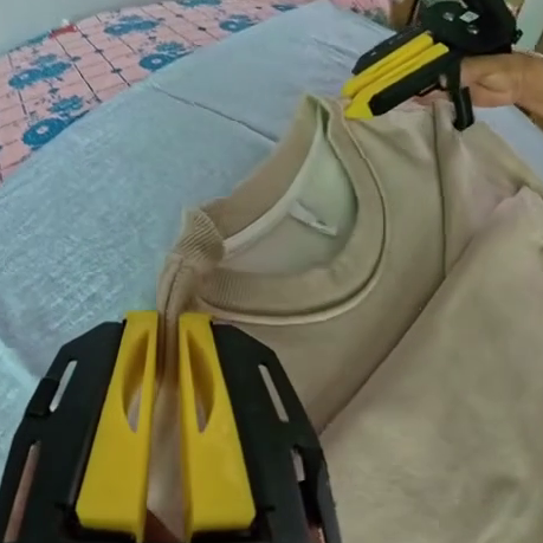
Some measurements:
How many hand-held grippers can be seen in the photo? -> Two grippers
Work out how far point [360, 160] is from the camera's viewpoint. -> 33.2cm
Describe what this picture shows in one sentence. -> Two black and yellow grippers, one with a hand visible on it, hold a beige crew-neck garment by its shoulder areas over a grey-blue sheet.
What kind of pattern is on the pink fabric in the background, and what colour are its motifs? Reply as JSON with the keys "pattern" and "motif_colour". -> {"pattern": "floral", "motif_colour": "blue"}
